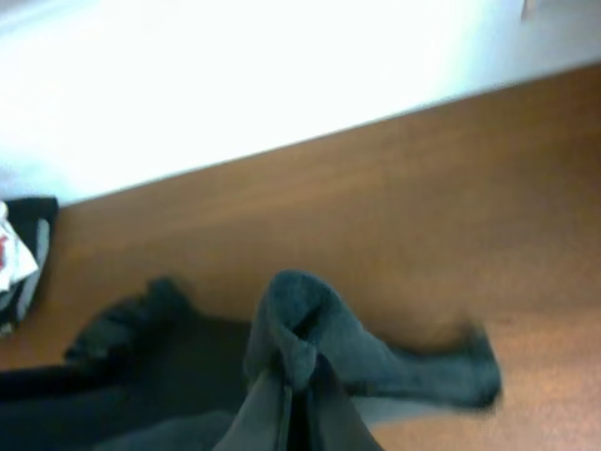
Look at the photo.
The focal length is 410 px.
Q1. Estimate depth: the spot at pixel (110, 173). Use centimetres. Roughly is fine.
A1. The camera is 84 cm from the spot at pixel (110, 173).

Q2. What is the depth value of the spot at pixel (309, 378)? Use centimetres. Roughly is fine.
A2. 8 cm, roughly.

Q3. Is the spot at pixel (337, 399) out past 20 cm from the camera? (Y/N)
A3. N.

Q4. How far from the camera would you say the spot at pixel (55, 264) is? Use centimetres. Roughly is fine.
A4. Estimated at 82 cm.

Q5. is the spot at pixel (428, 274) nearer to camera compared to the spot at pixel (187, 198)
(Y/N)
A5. Y.

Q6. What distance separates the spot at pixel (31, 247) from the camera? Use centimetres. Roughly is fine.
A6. That's 81 cm.

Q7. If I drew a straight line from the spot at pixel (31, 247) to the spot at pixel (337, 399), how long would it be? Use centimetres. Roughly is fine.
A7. Close to 92 cm.

